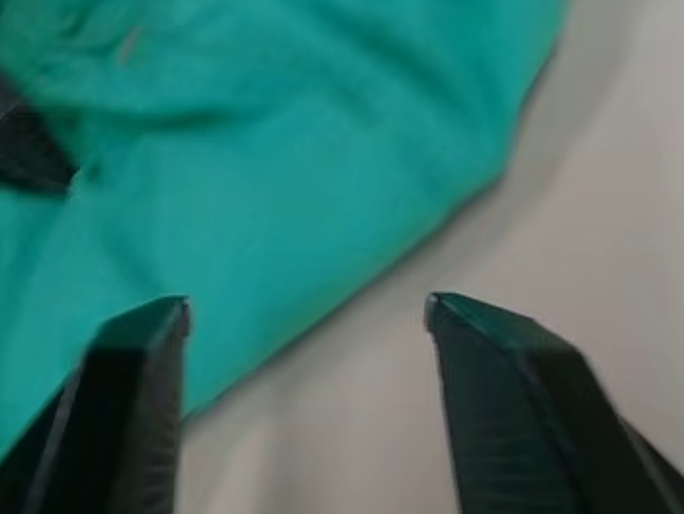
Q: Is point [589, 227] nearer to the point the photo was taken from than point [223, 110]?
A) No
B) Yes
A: B
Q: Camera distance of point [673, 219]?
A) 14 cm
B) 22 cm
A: A
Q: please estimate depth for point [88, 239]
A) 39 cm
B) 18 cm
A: B
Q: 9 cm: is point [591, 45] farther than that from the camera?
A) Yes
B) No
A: A
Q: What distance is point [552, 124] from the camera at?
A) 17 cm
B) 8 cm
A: A
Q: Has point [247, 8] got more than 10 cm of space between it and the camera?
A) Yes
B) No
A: A
